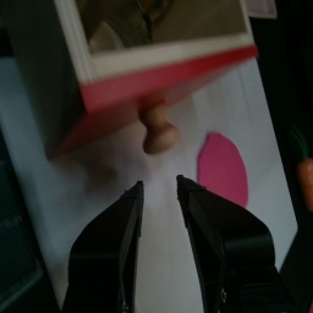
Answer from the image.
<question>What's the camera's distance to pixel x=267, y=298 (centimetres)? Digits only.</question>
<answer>6.5</answer>
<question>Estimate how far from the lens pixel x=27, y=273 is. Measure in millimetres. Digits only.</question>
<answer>120</answer>
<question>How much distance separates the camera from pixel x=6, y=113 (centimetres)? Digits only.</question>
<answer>12.4</answer>
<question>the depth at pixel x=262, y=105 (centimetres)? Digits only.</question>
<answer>32.0</answer>
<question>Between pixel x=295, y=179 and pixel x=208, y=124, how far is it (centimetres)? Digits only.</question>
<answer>22.6</answer>
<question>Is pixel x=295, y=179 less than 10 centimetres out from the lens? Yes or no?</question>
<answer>No</answer>
